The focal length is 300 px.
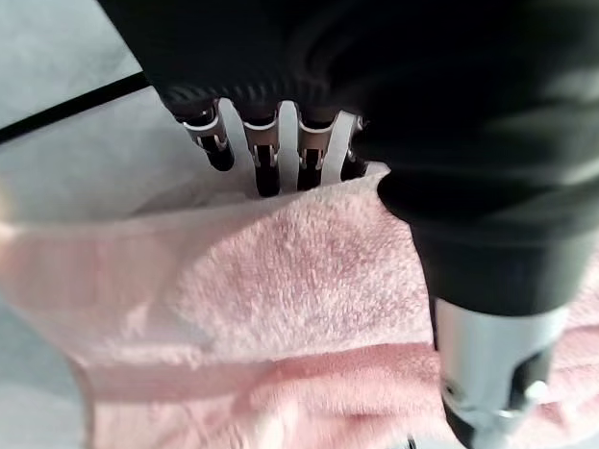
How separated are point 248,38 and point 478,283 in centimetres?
7.5

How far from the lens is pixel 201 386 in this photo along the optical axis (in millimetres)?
215

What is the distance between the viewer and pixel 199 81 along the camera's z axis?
8.4cm

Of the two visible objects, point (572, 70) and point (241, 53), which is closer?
point (572, 70)

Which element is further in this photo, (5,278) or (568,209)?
(5,278)

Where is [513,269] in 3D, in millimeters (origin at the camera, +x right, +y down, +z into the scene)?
(47, 10, 65)

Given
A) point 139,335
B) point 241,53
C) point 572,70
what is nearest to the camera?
point 572,70

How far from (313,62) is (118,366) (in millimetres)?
240

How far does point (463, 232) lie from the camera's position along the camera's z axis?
0.063 metres

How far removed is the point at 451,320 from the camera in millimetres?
84

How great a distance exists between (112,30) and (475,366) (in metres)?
0.233

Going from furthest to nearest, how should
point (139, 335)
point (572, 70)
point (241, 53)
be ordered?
point (139, 335)
point (241, 53)
point (572, 70)

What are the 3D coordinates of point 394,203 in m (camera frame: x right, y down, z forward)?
(0.024, -0.005, 0.075)

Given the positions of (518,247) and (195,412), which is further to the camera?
(195,412)

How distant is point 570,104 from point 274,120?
11.1cm

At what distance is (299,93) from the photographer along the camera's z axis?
0.263ft

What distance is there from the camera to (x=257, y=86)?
0.262 feet

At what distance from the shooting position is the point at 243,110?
0.329 ft

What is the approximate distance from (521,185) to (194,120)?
108mm

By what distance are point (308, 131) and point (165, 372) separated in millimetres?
192

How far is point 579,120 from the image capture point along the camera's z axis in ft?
0.157

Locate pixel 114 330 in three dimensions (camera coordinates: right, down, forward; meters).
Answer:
(-0.125, 0.072, 0.203)

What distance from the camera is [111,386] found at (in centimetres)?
22.3
